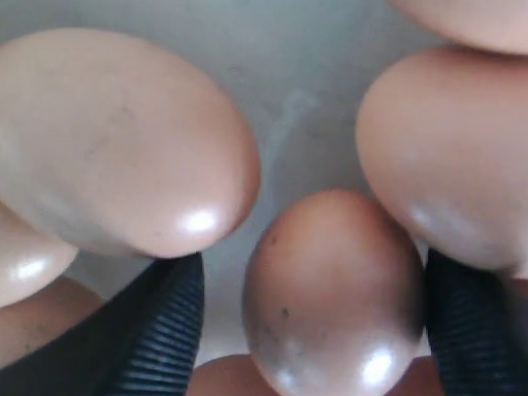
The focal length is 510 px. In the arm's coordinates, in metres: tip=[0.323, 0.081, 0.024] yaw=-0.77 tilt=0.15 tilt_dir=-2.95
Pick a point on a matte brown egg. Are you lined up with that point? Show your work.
Matte brown egg: at (23, 326)
Spot straight below the gripper: (315, 272)
Error right in the picture: about -0.071 m
Error up in the picture: about -0.019 m
Picture right, in the arm's axes = (cos(yaw), sin(yaw)) = (cos(-0.77), sin(-0.77)) = (0.718, -0.696)
Picture up, in the arm's axes = (-sin(yaw), cos(yaw)) = (0.696, 0.718)
Move = error right * picture right + error up * picture up = -0.071 * (0.718, -0.696) + (-0.019) * (0.696, 0.718) = (-0.064, 0.036) m
Goal = tip + move = (0.323, 0.081) + (-0.064, 0.036) = (0.259, 0.117) m
Distance to move = sqrt((-0.064)^2 + 0.036^2) = 0.073 m
Lined up (within 0.02 m)? 0.073 >= 0.02, so no
